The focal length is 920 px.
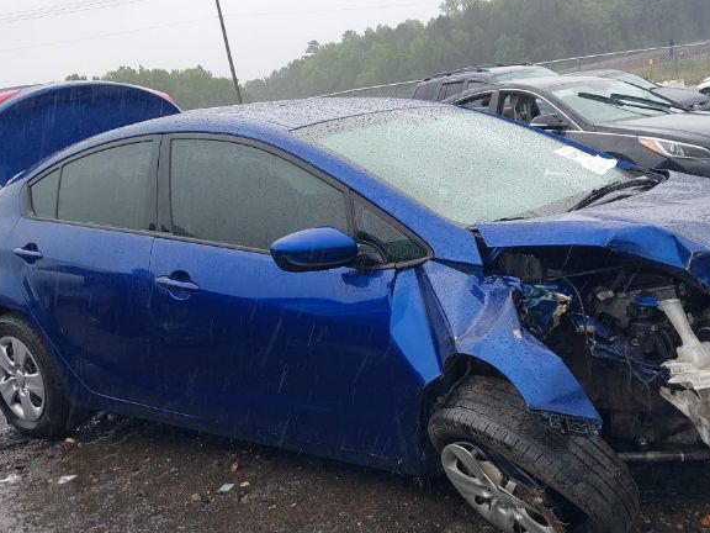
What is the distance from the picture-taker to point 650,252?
312cm

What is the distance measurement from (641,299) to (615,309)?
4.1 inches

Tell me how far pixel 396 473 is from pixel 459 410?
0.64 meters

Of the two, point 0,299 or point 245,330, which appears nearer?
point 245,330

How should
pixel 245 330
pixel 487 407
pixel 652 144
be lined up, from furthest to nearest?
1. pixel 652 144
2. pixel 245 330
3. pixel 487 407

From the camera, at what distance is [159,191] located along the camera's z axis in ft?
14.4

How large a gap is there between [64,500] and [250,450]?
3.00 feet

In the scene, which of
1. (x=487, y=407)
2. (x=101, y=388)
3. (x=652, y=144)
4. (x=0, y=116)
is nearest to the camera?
(x=487, y=407)

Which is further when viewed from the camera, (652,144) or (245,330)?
(652,144)

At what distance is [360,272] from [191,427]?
4.42ft

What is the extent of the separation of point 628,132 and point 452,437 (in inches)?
245

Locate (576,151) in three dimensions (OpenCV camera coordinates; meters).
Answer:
(1.10, -0.57, 4.51)

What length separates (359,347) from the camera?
11.7 feet

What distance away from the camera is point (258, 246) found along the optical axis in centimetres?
398

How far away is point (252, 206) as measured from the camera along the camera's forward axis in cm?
405

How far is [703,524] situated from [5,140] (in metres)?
4.62

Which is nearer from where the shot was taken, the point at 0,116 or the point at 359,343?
the point at 359,343

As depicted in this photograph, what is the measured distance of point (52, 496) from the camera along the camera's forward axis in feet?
15.0

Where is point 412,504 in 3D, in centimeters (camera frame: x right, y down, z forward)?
(24, 101, 385)

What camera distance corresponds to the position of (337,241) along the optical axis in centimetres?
350

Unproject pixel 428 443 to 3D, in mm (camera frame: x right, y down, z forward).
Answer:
(285, 687, 3530)

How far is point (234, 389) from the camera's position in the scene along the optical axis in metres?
4.06

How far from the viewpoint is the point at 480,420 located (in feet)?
10.6
